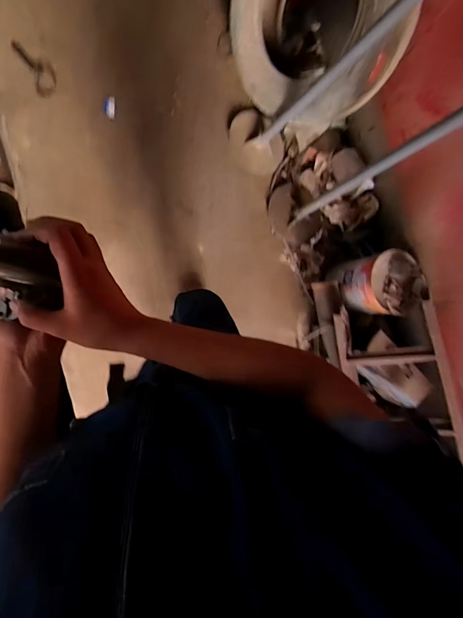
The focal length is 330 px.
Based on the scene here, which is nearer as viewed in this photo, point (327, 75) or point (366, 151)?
point (327, 75)

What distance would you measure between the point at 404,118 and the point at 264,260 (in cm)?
73.1

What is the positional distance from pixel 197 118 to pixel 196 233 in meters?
0.495

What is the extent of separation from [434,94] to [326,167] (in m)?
0.466

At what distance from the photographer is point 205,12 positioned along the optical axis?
1374 millimetres

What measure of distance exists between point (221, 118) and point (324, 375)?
55.58 inches

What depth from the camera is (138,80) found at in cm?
136.9

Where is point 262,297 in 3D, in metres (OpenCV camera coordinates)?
(0.139, -0.050, 1.462)

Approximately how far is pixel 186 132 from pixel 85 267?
1.299 metres

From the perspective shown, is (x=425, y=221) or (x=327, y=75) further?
(x=425, y=221)

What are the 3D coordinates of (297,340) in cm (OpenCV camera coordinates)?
(29.9, 14.2, 149.2)

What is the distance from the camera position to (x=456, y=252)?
1.240 meters

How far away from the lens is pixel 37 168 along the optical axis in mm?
1272

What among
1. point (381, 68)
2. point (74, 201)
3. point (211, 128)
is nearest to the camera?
point (381, 68)

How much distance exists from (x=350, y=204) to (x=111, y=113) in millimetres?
1085

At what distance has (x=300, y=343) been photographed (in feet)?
4.889

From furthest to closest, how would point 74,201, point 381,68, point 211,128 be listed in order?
point 211,128 > point 74,201 > point 381,68

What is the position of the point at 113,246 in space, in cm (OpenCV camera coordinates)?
(-48.5, -25.5, 135.2)

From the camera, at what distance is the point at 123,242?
1.363m

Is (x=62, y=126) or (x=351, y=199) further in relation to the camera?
(x=351, y=199)

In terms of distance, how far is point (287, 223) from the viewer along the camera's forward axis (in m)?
1.471

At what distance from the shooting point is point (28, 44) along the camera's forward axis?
1267mm

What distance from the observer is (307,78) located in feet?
3.919
